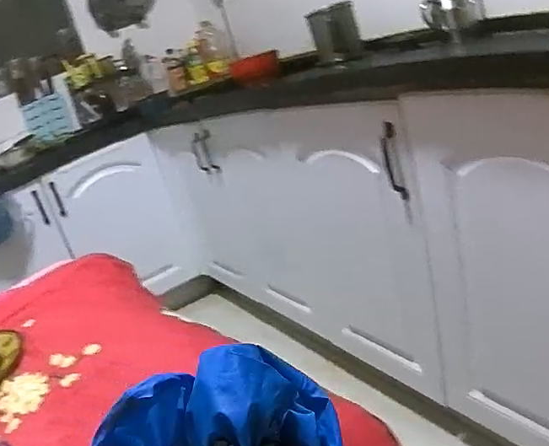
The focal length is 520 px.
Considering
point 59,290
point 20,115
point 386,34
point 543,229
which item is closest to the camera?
point 543,229

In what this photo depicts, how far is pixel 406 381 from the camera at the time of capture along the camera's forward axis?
3.368 ft

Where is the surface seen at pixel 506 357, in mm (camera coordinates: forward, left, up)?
(748, -373, -199)

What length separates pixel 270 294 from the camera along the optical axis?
1491 mm

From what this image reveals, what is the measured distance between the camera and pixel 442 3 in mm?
1068

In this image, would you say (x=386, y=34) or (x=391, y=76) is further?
(x=386, y=34)

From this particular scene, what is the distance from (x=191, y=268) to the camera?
6.342 ft

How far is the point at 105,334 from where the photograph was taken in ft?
1.66

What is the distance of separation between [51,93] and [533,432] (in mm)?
2184

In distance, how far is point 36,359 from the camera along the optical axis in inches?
19.73

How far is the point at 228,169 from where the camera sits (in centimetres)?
138.6

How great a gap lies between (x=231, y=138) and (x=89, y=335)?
853mm

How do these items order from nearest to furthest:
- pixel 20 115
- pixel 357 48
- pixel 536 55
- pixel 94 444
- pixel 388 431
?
pixel 94 444, pixel 388 431, pixel 536 55, pixel 357 48, pixel 20 115

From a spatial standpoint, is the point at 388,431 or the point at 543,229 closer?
the point at 388,431

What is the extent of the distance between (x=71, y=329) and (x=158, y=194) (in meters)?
1.31

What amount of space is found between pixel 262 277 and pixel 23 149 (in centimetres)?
117.0

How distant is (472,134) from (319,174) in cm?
40.9

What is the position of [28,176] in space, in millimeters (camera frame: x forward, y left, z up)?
(1607, 817, 185)

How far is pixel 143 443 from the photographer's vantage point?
121 millimetres

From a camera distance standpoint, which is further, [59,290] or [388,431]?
[59,290]

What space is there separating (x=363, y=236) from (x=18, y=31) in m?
1.94

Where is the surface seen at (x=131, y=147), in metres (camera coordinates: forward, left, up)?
(1.776, 0.497, 0.277)

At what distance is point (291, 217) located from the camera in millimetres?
1192
